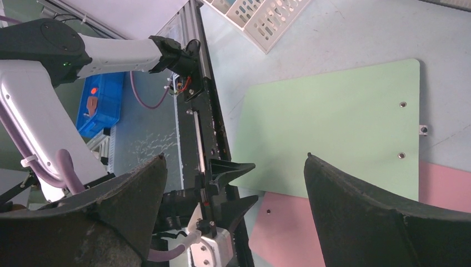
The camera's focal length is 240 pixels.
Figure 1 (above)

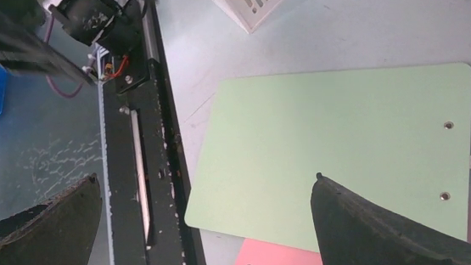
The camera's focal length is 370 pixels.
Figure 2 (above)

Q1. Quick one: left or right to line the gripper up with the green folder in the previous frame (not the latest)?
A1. right

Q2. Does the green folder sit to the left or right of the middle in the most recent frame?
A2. right

